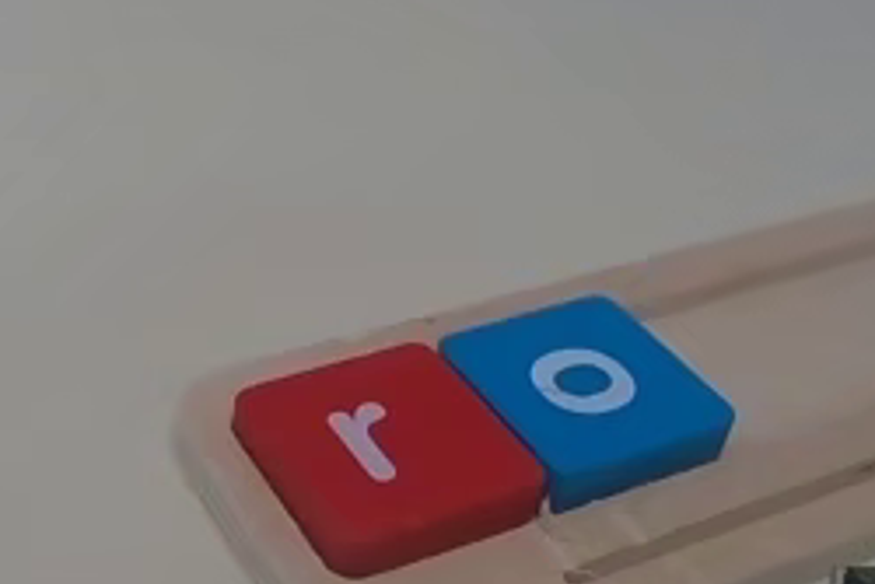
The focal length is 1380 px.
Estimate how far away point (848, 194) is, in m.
0.24
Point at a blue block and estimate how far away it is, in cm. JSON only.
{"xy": [579, 379], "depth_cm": 18.7}
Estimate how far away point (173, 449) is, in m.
0.19
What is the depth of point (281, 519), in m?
0.17
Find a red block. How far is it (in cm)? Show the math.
Pixel: (383, 452)
Opposite edges: (277, 492), (496, 419)
Size in pixels = √((496 − 277)² + (492 − 419)²) = 231 px
True size ≈ 3.1 cm
Distance from the camera = focal length × true size / size in pixels = 1380 × 3.1 / 231 = 18.5 cm
